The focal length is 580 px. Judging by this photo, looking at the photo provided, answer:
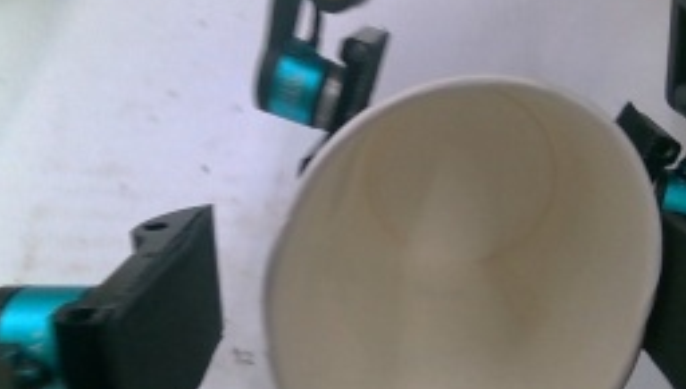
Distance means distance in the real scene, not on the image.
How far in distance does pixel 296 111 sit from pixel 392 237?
35 millimetres

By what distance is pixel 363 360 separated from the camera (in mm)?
102

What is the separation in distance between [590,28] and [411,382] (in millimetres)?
219

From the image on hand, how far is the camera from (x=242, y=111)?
264 millimetres

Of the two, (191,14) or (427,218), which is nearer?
(427,218)

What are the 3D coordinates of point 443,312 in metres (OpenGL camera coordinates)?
(0.022, -0.026, -0.123)

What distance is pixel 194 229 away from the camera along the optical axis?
98 mm

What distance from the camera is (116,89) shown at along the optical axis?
0.917ft

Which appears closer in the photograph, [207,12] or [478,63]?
[478,63]

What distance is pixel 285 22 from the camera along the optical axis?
0.123 metres

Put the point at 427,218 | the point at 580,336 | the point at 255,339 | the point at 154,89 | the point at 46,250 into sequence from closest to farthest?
the point at 580,336 → the point at 427,218 → the point at 255,339 → the point at 46,250 → the point at 154,89

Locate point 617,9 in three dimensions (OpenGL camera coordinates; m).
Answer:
(0.128, 0.085, -0.268)

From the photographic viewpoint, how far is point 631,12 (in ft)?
0.874

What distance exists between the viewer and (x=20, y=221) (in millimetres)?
252

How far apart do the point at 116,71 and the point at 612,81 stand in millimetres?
226

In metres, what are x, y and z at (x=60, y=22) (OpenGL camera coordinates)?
(-0.141, 0.085, -0.305)

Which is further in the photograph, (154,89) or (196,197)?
(154,89)

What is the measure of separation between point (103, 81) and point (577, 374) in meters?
0.256

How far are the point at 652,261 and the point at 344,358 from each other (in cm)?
5.3

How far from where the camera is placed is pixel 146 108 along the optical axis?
0.272 meters

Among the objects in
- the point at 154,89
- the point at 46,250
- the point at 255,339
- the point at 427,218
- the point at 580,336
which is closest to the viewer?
the point at 580,336

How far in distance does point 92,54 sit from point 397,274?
22.6 cm

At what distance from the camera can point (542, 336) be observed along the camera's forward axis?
10.6 centimetres
